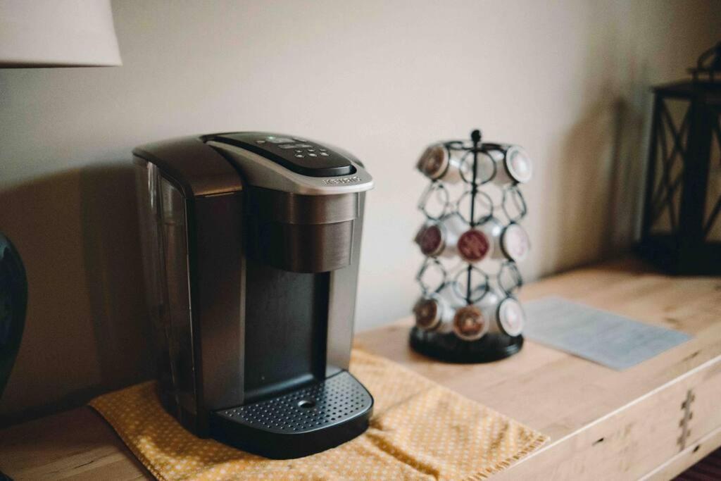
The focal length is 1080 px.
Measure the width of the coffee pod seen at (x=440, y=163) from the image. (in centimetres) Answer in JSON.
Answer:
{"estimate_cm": 5.3}
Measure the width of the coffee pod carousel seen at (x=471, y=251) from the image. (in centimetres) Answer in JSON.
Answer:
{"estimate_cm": 13.7}
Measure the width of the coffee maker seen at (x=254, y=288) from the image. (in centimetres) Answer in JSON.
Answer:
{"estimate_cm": 22.0}
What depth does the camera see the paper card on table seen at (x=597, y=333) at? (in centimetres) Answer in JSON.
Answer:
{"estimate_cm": 145.1}
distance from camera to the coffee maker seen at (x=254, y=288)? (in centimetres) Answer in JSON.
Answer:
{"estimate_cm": 114.6}
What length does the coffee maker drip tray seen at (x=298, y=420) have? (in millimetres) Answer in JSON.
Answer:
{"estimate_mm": 172}
